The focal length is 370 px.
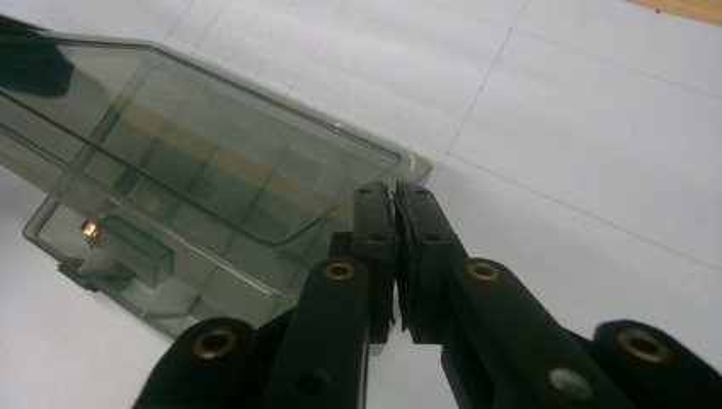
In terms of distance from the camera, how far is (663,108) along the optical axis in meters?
0.226

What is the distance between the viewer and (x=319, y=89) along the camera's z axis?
260 mm

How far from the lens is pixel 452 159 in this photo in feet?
0.768

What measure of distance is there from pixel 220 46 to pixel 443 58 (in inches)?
6.61

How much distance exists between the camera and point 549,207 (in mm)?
219

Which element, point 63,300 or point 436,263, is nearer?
point 436,263

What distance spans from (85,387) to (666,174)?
1.218ft

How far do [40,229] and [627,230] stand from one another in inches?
13.36

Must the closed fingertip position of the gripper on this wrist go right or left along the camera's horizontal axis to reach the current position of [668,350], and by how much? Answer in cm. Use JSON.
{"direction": "right", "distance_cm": 3.8}

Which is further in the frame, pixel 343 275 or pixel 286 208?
pixel 286 208

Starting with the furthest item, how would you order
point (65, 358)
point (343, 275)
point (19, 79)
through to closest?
1. point (65, 358)
2. point (19, 79)
3. point (343, 275)

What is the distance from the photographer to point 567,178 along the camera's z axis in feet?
0.728

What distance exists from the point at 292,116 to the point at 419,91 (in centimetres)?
8.9

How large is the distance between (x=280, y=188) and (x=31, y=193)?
7.49 inches

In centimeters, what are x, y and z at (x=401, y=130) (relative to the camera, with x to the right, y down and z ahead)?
(2.7, -4.9, 24.4)

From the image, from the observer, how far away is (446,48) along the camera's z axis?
0.840 ft

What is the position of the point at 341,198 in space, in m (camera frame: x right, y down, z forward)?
(-0.012, -0.004, 0.234)

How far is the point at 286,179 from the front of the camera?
0.242m

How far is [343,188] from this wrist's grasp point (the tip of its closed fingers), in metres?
0.126

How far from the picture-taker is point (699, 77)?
22.8 centimetres

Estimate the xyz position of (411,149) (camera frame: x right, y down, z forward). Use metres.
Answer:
(0.033, -0.036, 0.239)

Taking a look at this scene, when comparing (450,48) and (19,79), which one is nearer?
(19,79)

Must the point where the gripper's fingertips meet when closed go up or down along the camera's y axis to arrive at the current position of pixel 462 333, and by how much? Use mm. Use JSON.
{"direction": "down", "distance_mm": 18}

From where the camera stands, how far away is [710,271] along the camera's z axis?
0.651 ft

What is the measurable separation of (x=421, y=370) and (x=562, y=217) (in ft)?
0.395

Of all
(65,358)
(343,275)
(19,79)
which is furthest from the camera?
(65,358)

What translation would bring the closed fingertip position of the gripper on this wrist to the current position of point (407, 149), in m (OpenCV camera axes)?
(0.022, -0.042, 0.127)
